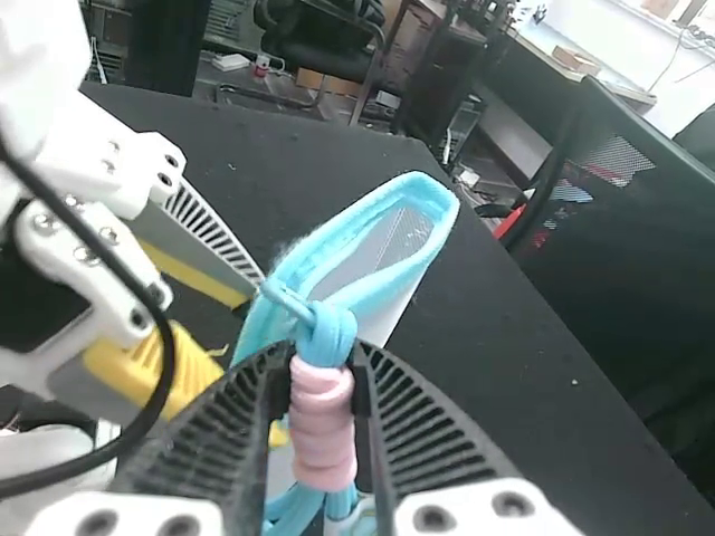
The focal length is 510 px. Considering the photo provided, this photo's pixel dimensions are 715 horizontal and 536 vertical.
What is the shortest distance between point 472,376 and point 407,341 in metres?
0.06

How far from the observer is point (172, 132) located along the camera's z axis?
1.753 ft

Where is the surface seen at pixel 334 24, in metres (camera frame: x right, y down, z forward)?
(-0.052, -0.789, 1.669)

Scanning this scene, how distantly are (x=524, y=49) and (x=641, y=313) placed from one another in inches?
68.05

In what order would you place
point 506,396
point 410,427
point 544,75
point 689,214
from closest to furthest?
1. point 410,427
2. point 506,396
3. point 689,214
4. point 544,75

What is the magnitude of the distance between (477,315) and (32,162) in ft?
1.45

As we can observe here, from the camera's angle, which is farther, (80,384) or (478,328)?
(478,328)

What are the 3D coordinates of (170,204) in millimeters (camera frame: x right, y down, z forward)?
(-62, -20, 174)

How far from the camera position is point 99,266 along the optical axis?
11.7 cm

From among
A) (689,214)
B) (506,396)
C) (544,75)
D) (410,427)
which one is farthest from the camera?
(544,75)

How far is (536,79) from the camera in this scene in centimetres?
208.4

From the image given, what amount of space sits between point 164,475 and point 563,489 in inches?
15.27

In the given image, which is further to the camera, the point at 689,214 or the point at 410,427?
the point at 689,214

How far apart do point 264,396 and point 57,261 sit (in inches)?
2.12

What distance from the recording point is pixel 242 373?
11.1 cm

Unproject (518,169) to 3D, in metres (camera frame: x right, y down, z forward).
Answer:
(0.827, -0.467, 2.490)

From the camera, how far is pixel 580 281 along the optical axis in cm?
78.7

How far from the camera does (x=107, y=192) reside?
5.28 inches

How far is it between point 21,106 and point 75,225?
25 mm

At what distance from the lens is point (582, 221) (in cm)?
78.8

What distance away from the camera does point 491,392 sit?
0.43 m

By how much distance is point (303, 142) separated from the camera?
616 millimetres

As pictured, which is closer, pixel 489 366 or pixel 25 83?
pixel 25 83
